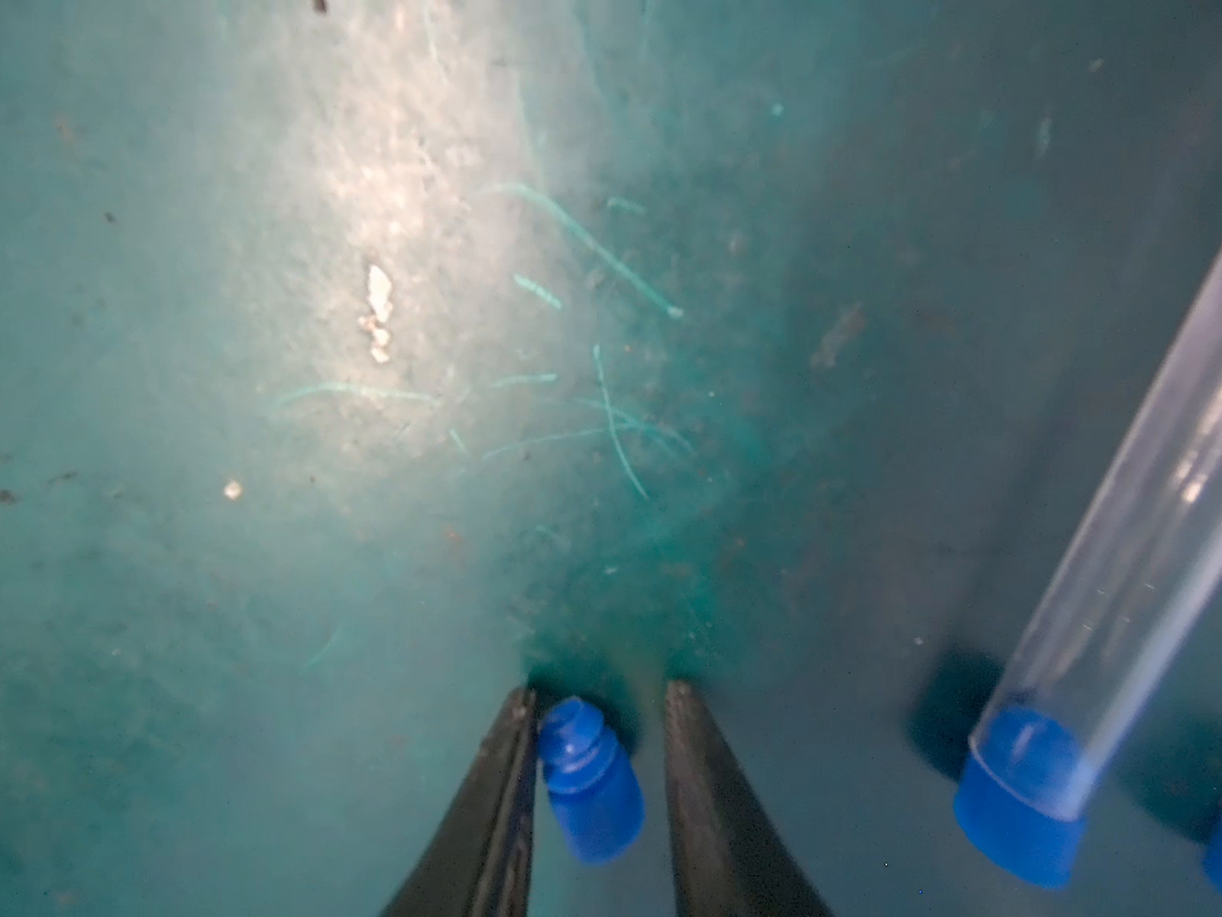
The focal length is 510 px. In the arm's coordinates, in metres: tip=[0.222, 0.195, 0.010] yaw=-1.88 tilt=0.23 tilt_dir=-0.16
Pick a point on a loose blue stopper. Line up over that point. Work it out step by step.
Loose blue stopper: pixel (589, 785)
Spot straight below the gripper: (592, 722)
Error right in the picture ~ 0.000 m
Error up in the picture ~ -0.005 m
Picture right, in the arm's axes = (cos(yaw), sin(yaw)) = (cos(-1.88), sin(-1.88)) = (-0.304, -0.953)
Picture up, in the arm's axes = (-sin(yaw), cos(yaw)) = (0.953, -0.304)
Move = error right * picture right + error up * picture up = 0.000 * (-0.304, -0.953) + (-0.005) * (0.953, -0.304) = (-0.005, 0.002) m
New position = tip + move = (0.222, 0.195) + (-0.005, 0.002) = (0.217, 0.197) m
Length of the move = sqrt((-0.005)**2 + 0.002**2) = 0.005 m
Lined up already (within 0.02 m)? 0.005 < 0.02, so yes
